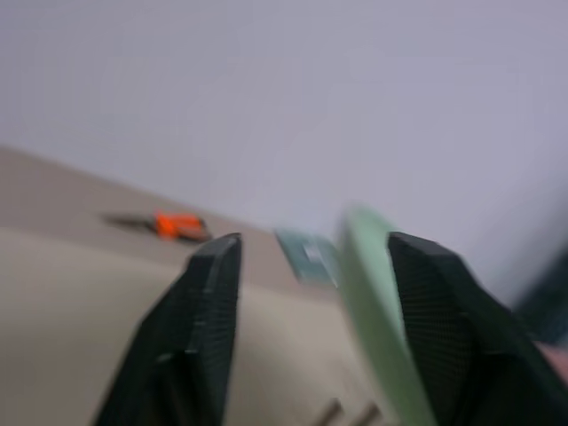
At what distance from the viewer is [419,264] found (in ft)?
0.27

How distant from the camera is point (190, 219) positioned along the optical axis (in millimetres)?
535

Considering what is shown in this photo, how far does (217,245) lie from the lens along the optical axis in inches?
3.44

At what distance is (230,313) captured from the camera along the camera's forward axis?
81 mm

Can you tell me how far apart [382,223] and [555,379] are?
18.8 cm

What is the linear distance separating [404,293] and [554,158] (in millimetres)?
1030

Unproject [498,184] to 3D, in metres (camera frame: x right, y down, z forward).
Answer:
(0.530, -0.075, 0.861)

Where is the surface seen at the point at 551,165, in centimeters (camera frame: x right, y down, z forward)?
(68.3, -12.5, 88.5)

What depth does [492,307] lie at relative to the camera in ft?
0.21

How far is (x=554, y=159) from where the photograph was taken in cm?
87.4

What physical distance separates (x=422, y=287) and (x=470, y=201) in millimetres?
890

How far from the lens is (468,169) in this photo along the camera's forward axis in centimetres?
80.2

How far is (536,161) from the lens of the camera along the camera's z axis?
0.86 meters

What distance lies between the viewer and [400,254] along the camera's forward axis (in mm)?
93

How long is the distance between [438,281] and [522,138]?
92.4 centimetres

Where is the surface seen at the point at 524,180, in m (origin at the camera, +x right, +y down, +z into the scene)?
(0.612, -0.086, 0.885)
